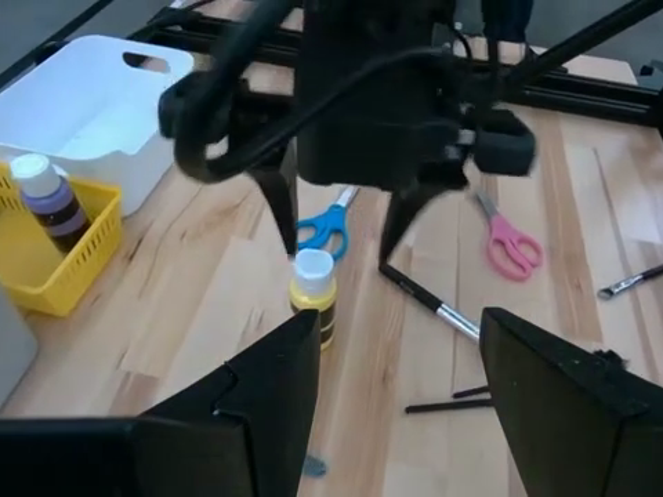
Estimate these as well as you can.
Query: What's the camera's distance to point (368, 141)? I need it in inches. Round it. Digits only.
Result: 6
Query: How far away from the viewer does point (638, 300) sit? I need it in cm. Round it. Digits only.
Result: 40
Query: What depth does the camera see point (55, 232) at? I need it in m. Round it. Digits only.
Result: 0.38
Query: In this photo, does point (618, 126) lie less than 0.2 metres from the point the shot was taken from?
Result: nope
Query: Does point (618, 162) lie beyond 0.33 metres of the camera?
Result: yep
